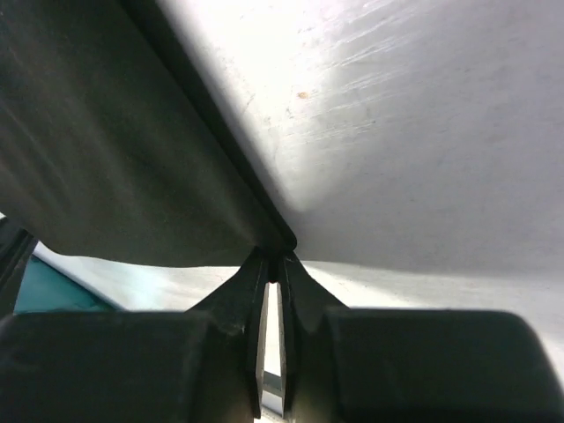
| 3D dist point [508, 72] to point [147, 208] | 14 cm |
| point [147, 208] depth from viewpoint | 16 cm |
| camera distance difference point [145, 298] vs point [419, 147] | 32 cm |
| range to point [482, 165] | 7 cm |
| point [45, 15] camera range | 9 cm |
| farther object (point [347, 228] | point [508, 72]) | Point [347, 228] |
